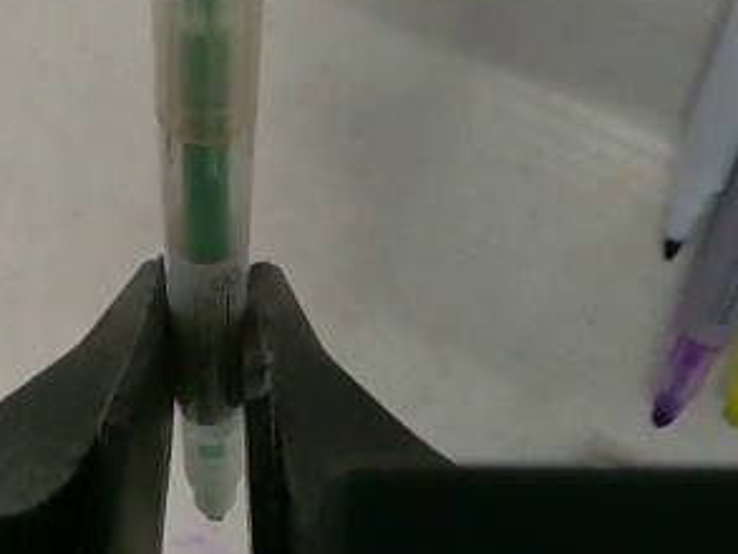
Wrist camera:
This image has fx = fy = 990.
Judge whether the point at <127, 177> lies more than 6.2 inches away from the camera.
Yes

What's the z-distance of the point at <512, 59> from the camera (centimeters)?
18 centimeters or so.

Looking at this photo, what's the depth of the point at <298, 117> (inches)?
The point at <298, 117> sits about 8 inches away.

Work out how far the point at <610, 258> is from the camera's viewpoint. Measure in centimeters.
20 centimeters, roughly.

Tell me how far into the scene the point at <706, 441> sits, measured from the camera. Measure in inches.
I'd estimate 8 inches.

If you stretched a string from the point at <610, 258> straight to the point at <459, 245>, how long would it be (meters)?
Roughly 0.03 meters in a straight line.

